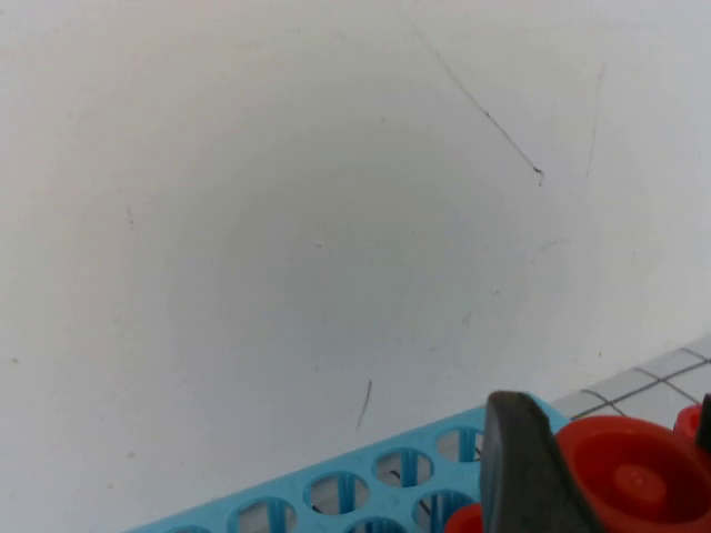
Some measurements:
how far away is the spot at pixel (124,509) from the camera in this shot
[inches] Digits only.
11.4
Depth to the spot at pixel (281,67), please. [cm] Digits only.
26.4
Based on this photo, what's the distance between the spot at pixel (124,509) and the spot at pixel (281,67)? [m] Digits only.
0.195
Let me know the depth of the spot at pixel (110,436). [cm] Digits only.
27.6
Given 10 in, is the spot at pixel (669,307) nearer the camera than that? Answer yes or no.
no
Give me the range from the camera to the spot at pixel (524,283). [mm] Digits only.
372
